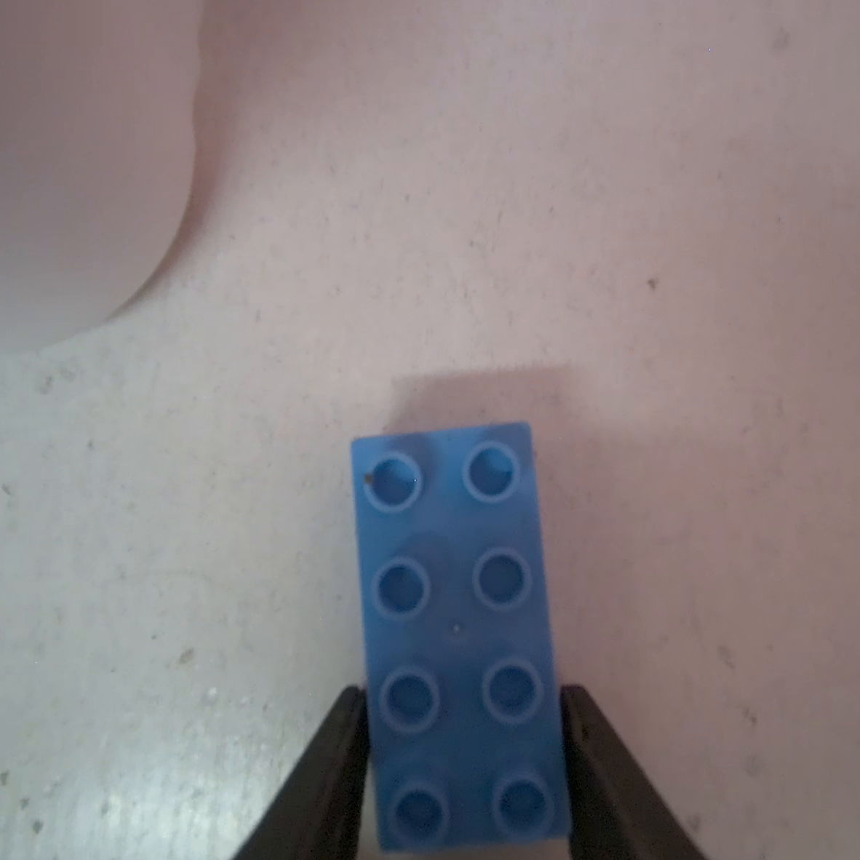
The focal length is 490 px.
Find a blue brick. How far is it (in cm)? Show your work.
Position in the image: (456, 626)
Endpoints: (366, 647), (549, 630)
Apparent size = √((549 - 366)² + (647 - 630)²) = 184 px
Real size ≈ 3.0 cm
Depth = focal length × real size / apparent size = 490 × 3.0 / 184 = 8.0 cm
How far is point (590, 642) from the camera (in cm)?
10.0
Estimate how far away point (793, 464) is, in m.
0.102
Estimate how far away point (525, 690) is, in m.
0.080
